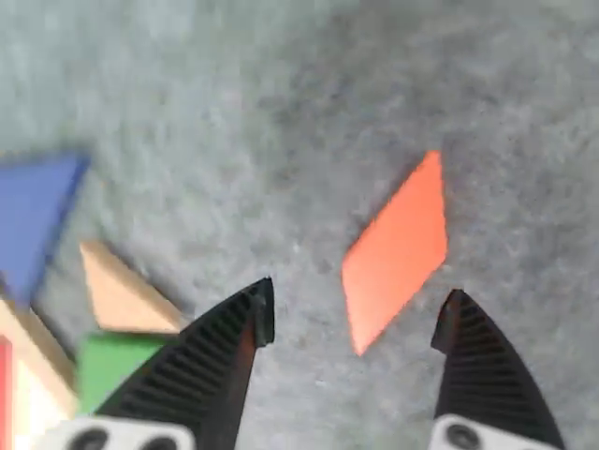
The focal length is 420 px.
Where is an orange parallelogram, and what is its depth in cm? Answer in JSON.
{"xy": [395, 251], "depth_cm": 14.7}
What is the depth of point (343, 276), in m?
0.153
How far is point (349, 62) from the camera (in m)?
0.135
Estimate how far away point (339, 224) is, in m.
0.151
